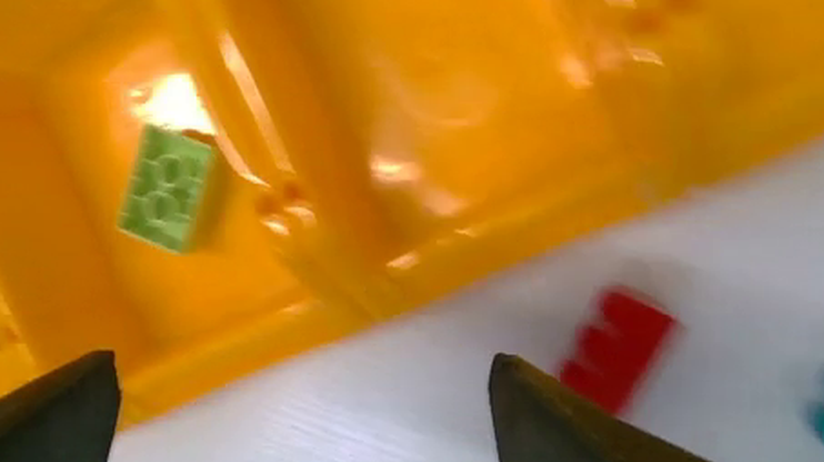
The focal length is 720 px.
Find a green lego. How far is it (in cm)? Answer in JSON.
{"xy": [173, 168], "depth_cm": 29.4}
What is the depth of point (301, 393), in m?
0.320
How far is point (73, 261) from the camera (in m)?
0.301
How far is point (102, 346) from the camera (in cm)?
29.6
